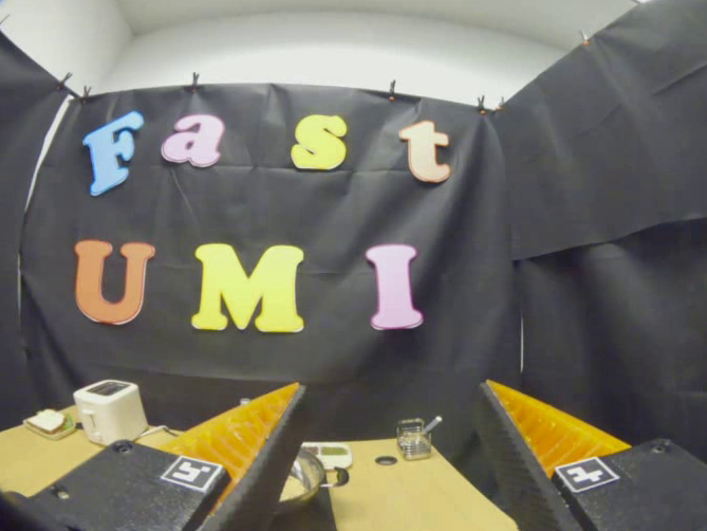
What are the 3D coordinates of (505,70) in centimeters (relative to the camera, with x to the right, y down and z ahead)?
(108.3, -164.6, 195.1)

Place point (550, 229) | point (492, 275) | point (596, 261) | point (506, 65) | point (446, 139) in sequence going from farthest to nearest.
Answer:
1. point (506, 65)
2. point (446, 139)
3. point (492, 275)
4. point (550, 229)
5. point (596, 261)

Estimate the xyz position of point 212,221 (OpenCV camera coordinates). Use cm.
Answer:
(-48.8, -16.7, 110.2)

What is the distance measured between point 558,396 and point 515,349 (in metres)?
0.257

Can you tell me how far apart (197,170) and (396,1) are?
93.41 inches

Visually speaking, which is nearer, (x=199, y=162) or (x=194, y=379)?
(x=194, y=379)

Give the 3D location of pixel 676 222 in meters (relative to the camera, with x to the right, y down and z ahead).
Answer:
(0.677, -0.099, 0.470)

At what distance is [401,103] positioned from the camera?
4.375 ft

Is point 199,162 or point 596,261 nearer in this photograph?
point 596,261

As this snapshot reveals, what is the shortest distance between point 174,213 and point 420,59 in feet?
6.274

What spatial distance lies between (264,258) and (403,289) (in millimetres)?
468

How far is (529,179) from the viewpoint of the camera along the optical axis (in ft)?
3.433

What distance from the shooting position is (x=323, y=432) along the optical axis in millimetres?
990

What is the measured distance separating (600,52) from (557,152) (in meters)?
0.439

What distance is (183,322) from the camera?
1.020 m

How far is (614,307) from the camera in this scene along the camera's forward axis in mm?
658

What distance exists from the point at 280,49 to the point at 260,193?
155.3 centimetres

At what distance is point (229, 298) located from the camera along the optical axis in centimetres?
106.0

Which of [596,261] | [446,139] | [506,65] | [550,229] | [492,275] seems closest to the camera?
[596,261]

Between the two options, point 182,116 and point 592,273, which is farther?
point 182,116

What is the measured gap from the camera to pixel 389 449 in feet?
2.656

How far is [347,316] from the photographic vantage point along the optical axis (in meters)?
1.077

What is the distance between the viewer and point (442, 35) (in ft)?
6.552
